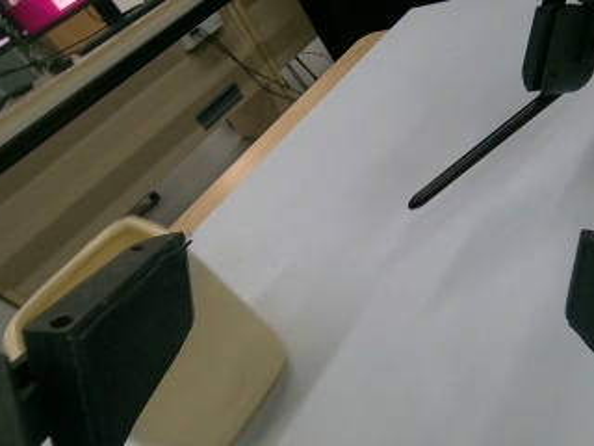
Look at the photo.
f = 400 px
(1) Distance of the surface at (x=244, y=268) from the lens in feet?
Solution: approx. 1.1 ft
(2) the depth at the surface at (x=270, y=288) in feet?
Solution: approx. 1.0 ft
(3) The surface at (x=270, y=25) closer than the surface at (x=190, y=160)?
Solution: yes
